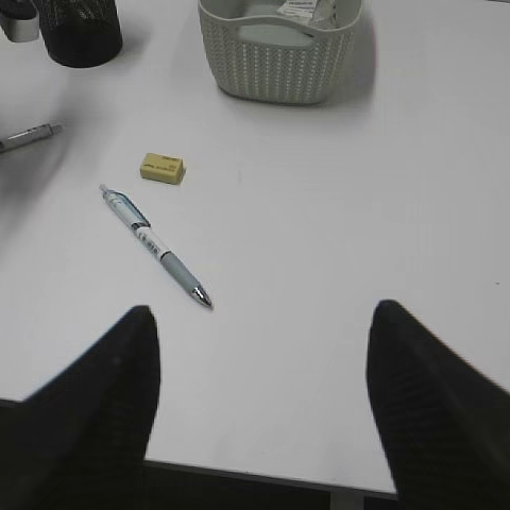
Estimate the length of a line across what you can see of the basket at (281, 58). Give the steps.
Actual size ~ 13.1 cm
Edge pixels: (205, 53), (349, 53)
Apparent size = 349 - 205 = 144 px
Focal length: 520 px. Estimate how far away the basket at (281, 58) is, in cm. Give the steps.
Depth = focal length * actual size / apparent size = 520 * 13.1 / 144 = 47.3 cm
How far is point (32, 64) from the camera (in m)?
0.530
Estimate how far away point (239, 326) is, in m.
0.365
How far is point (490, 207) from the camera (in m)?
0.443
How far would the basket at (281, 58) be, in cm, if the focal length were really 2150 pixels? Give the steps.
Depth = focal length * actual size / apparent size = 2150 * 13.1 / 144 = 195.6 cm
